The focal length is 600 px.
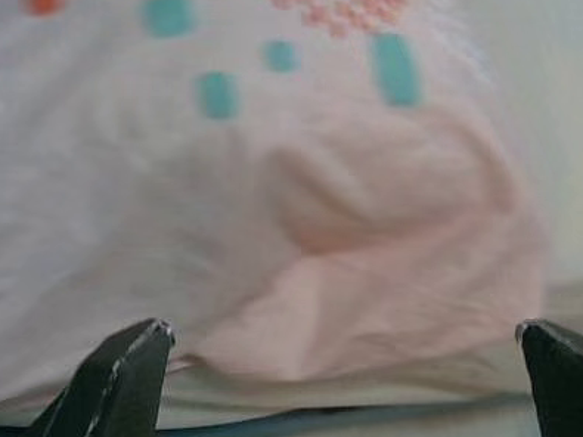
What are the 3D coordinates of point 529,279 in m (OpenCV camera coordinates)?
(0.143, 0.037, 0.358)

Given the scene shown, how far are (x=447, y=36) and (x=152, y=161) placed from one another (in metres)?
0.16

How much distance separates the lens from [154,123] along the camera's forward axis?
11.30 inches

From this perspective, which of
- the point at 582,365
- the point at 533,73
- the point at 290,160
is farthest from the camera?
the point at 533,73

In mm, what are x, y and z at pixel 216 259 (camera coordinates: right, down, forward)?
(-37, 20, 299)

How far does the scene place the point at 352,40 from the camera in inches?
11.74

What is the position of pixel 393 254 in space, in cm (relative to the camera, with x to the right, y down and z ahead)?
(5.7, 2.0, 33.2)

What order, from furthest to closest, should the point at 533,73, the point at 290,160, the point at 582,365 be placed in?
the point at 533,73 > the point at 290,160 > the point at 582,365

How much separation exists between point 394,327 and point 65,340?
186mm

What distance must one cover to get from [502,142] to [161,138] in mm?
172

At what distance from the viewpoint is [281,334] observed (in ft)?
1.13

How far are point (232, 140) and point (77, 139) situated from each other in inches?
2.89

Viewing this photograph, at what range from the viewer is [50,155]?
0.29m

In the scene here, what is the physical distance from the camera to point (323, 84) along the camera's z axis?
0.948ft

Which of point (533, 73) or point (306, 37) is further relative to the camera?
point (533, 73)

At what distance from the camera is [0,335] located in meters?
0.31

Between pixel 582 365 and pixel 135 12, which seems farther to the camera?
pixel 135 12

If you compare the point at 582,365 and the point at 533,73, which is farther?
the point at 533,73

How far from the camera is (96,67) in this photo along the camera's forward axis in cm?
29.7

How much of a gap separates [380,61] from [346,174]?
60mm

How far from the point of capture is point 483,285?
0.35 m

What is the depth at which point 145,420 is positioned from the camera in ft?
0.31

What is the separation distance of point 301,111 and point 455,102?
7.9cm
